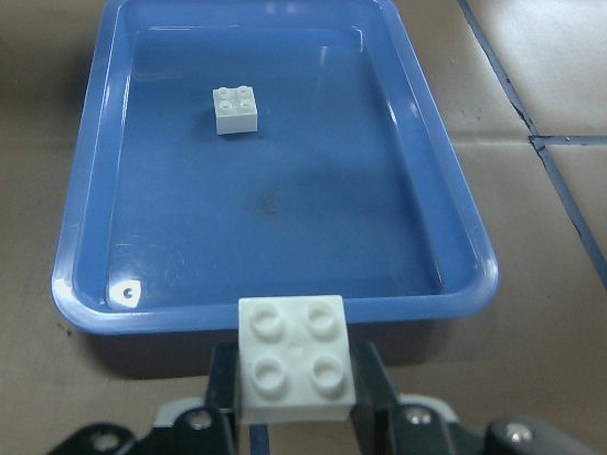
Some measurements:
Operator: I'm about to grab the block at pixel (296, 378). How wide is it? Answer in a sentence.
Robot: The block at pixel (296, 378) measures 3.1 cm across.
